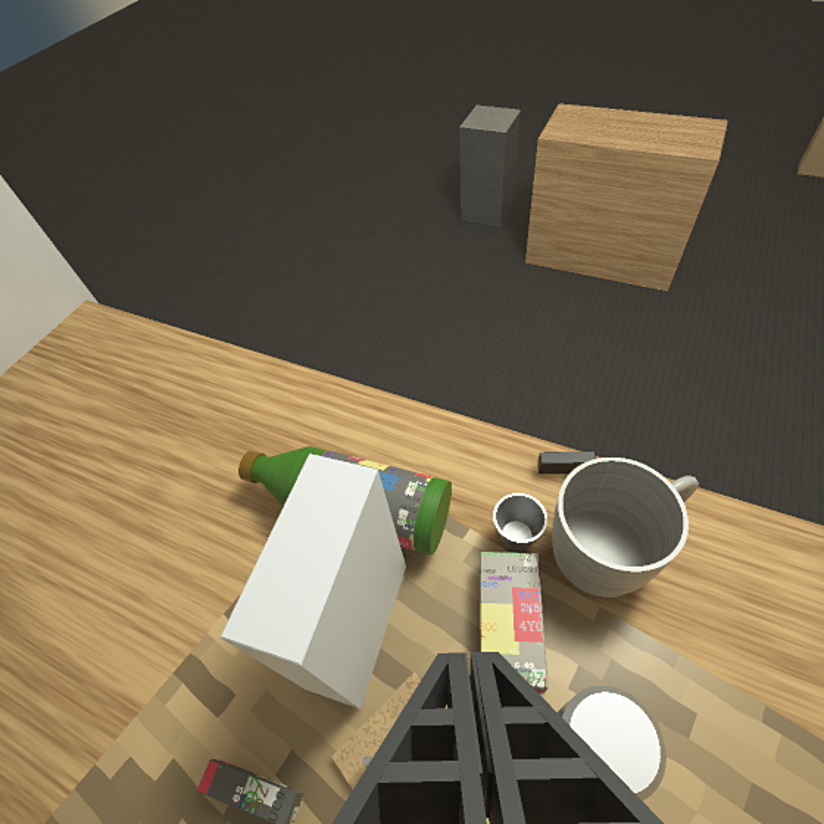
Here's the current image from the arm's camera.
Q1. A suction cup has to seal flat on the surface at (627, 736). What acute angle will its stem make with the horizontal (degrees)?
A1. about 90 degrees

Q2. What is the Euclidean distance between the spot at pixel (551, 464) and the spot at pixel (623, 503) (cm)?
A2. about 7 cm

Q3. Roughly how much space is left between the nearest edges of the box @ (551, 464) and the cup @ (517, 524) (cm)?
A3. about 5 cm

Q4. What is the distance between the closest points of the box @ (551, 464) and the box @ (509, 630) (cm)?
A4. about 9 cm

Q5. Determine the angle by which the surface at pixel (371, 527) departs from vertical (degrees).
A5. about 0 degrees

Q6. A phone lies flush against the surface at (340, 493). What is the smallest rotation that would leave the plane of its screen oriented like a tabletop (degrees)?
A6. about 0 degrees

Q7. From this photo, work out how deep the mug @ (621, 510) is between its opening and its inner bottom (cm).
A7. about 8 cm

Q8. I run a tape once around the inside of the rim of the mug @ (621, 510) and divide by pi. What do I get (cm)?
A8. about 9 cm

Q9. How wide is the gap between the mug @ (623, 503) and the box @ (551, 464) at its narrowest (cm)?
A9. about 4 cm

